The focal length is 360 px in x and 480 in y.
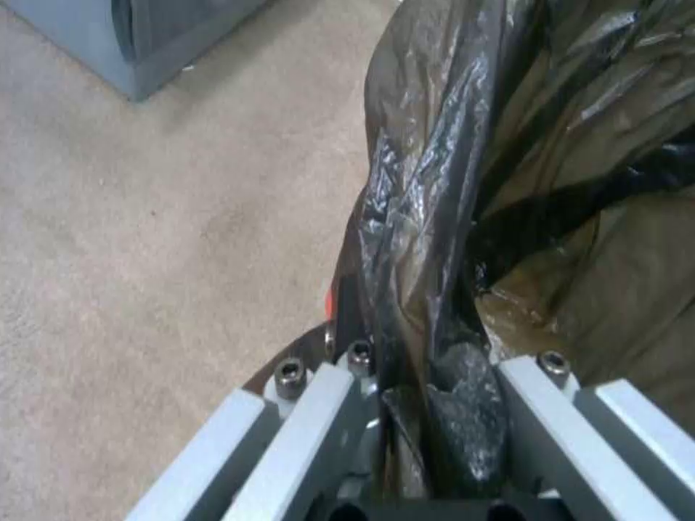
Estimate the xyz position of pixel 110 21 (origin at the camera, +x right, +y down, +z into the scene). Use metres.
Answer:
(-0.311, -0.236, 0.468)

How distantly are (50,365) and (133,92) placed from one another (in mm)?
323

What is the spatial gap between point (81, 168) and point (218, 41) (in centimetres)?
31.1

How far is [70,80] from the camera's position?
0.544 m

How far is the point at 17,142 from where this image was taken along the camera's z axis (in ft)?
1.550

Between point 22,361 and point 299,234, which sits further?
point 299,234

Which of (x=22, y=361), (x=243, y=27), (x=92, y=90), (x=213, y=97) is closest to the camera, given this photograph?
(x=22, y=361)

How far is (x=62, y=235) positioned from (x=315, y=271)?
1.089ft

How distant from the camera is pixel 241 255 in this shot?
0.527 metres

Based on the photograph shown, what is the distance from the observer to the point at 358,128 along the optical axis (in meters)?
0.749

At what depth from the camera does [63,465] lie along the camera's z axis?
34.9 cm

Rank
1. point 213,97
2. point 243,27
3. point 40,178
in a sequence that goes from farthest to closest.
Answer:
1. point 243,27
2. point 213,97
3. point 40,178

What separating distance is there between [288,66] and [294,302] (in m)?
0.418

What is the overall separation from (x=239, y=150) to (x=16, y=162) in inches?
11.36

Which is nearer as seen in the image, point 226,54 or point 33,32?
point 33,32

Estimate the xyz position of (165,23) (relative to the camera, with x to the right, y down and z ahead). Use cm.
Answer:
(-23.6, -23.1, 46.2)

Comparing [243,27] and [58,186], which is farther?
[243,27]

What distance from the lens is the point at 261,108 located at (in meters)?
0.669

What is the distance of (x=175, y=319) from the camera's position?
0.450 meters

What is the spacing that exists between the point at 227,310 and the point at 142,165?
216 millimetres

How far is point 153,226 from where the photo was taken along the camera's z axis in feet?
1.613

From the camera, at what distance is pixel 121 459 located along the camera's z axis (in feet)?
1.203

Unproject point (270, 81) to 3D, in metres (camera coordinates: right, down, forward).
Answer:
(-0.152, -0.266, 0.709)
